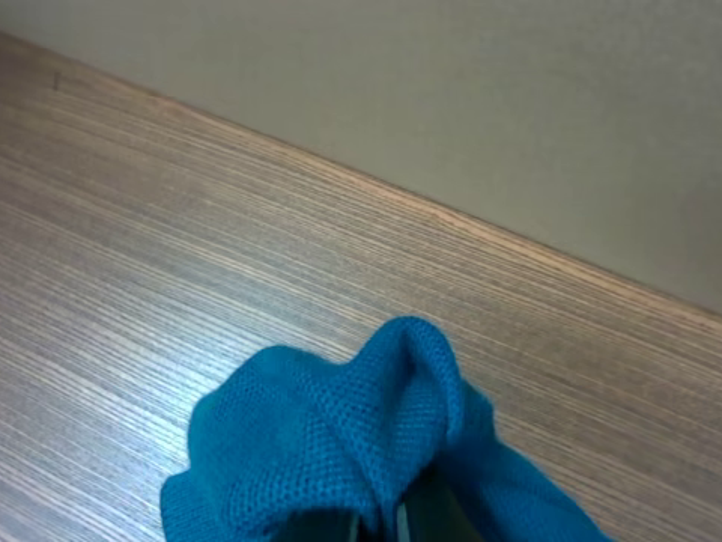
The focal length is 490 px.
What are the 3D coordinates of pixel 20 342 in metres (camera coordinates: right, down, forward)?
(-0.191, 0.040, 0.281)

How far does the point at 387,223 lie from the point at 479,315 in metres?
0.082

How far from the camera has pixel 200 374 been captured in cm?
26.4

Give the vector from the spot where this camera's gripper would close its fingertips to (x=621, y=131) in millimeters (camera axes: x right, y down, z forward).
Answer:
(107, -93, 105)

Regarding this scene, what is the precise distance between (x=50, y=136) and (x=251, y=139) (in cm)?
15.2

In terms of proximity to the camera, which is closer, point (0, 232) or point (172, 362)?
point (172, 362)

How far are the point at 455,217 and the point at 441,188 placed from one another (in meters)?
0.021

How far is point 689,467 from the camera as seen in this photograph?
0.221 metres

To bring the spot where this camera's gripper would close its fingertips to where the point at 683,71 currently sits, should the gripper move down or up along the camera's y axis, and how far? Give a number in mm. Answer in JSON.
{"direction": "up", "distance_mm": 105}

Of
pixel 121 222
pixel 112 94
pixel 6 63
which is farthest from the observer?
pixel 6 63

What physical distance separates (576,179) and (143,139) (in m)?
0.296

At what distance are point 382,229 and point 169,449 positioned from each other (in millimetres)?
168

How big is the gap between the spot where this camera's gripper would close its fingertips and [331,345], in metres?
0.173

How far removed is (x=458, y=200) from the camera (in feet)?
0.977

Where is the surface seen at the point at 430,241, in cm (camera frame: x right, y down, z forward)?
(4.3, -1.8, 29.7)

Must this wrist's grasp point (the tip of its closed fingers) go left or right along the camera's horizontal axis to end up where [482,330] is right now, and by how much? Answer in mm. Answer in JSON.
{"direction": "right", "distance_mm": 63}

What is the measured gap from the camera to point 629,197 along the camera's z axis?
22.7cm

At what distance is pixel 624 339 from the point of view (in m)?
0.256

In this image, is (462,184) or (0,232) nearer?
(462,184)

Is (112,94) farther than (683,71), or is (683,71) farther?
(112,94)

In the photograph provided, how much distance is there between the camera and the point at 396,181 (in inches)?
12.42

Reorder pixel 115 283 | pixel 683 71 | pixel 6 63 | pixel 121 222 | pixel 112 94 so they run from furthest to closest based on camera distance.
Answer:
pixel 6 63 > pixel 112 94 > pixel 121 222 > pixel 115 283 > pixel 683 71

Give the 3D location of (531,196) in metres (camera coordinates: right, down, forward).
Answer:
(0.093, -0.040, 0.261)

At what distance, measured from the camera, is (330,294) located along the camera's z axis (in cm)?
28.3

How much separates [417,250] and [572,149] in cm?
10.7

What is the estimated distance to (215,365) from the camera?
26.6 centimetres

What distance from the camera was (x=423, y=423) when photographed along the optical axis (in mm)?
82
